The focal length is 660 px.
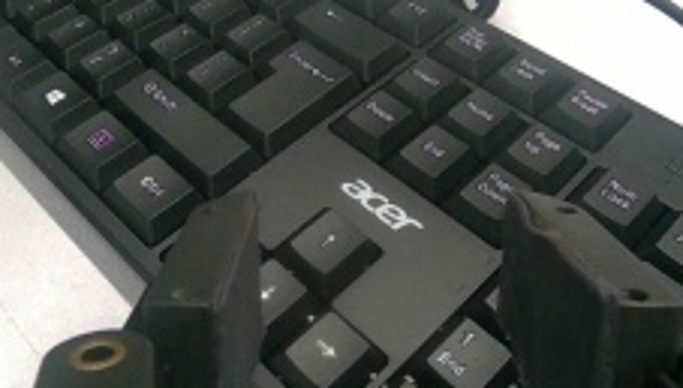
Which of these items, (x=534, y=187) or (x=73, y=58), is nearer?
(x=534, y=187)

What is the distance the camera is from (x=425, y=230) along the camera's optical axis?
15.7 centimetres

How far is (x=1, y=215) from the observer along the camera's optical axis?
18.2 centimetres

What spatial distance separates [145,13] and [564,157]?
13.3 cm

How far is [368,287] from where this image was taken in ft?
0.484

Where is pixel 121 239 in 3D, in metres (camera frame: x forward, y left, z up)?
(0.159, 0.054, -0.011)

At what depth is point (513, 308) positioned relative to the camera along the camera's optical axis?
9.7cm

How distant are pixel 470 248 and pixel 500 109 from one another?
0.139ft

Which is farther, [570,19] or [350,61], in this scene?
[570,19]

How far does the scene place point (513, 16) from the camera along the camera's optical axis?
23.8 centimetres

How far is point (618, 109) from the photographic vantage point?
17.6cm

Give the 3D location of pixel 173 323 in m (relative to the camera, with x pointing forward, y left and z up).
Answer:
(0.072, 0.019, -0.014)

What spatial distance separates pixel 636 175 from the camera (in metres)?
0.165

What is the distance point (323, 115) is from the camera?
18.0cm

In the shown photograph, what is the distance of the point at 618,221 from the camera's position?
0.499ft

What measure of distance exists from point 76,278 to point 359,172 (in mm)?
79

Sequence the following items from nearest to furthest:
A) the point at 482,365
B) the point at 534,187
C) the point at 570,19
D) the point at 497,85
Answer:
1. the point at 482,365
2. the point at 534,187
3. the point at 497,85
4. the point at 570,19

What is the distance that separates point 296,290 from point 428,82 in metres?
0.072

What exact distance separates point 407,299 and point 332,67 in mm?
74

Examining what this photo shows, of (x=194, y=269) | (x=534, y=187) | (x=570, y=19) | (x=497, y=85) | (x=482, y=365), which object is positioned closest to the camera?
(x=194, y=269)

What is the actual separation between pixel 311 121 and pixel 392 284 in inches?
2.13

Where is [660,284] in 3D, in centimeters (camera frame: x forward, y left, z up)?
(7.5, -3.6, -1.0)
